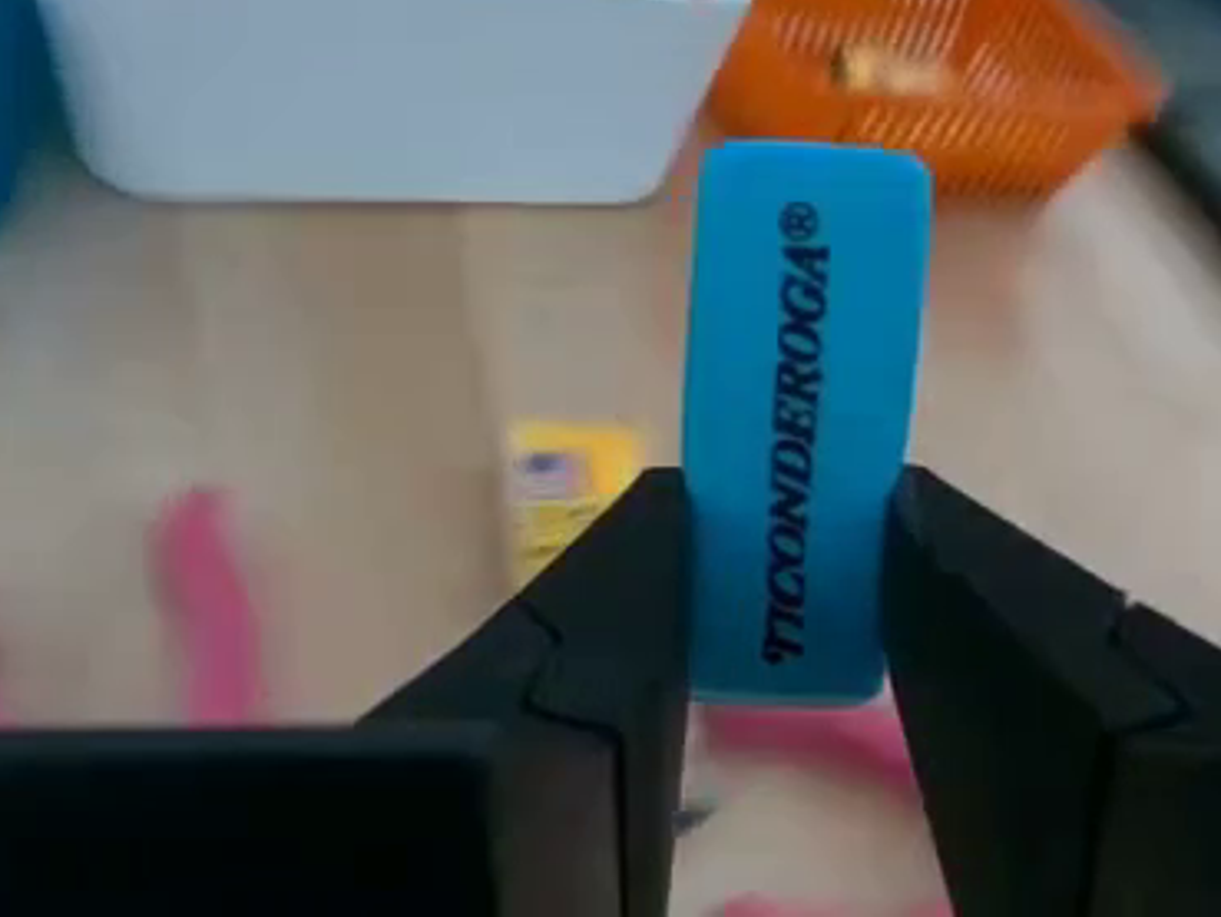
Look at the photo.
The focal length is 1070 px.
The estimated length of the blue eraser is 2 inches.
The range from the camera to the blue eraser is 4 inches.
